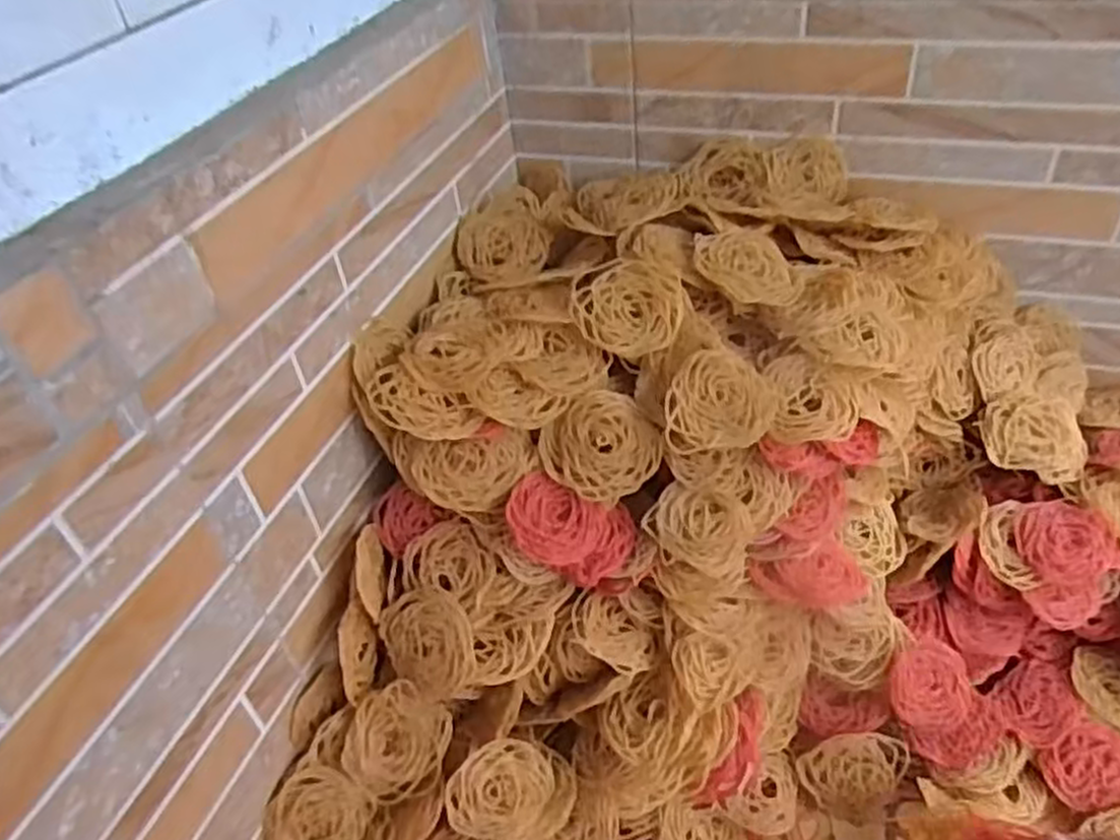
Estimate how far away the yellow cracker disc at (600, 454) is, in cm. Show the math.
Edges: (550, 476), (637, 406)
Real size ≈ 6.6 cm
Size in the image = sqrt((637 - 550)^2 + (476 - 406)^2) = 112 px
Focal length ≈ 820 px
Depth = focal length * real size / size in the image = 820 * 6.6 / 112 = 48.3 cm
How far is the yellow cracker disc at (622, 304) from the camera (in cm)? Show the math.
Edges: (571, 310), (689, 310)
Real size ≈ 7.3 cm
Size in the image = 689 - 571 = 118 px
Depth = focal length * real size / size in the image = 820 * 7.3 / 118 = 50.7 cm
